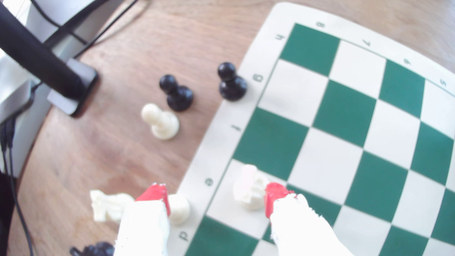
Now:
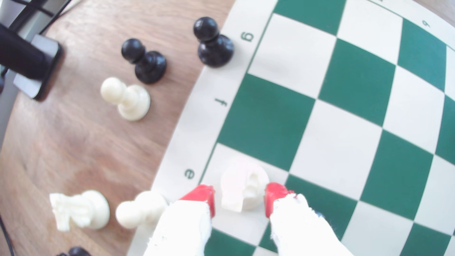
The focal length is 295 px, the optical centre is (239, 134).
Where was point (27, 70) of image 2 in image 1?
[63, 89]
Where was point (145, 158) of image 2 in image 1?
[173, 169]
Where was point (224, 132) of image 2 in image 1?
[238, 151]
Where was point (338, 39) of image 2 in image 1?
[329, 80]
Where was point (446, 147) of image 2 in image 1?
[420, 163]
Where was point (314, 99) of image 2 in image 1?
[308, 127]
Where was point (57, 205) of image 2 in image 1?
[97, 200]
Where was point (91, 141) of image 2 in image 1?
[125, 154]
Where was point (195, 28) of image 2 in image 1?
[219, 70]
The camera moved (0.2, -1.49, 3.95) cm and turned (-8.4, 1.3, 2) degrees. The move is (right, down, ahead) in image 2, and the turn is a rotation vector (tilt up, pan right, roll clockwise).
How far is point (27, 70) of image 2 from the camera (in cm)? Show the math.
Match in image 1: (63, 89)
Lens distortion: too large to triangulate
Estimated depth: about 14.6 cm
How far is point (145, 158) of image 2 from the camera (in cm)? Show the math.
Match in image 1: (173, 169)
Lens distortion: small
With the camera's turn undone = (173, 169) rotated by (8.4, -1.3, -2) degrees = (167, 128)
Parallax in y = 128 - 158 = -30 px
Pixels from centre = 128 - 134 = -6 px
Depth = (focal length * move down - pixels from centre * move ahead) / parallax = (295 * (-1.49) - (-6) * 3.95) / (-30) = (-439.55 - (-23.7)) / (-30) = -415.85 / (-30) = 13.9 cm
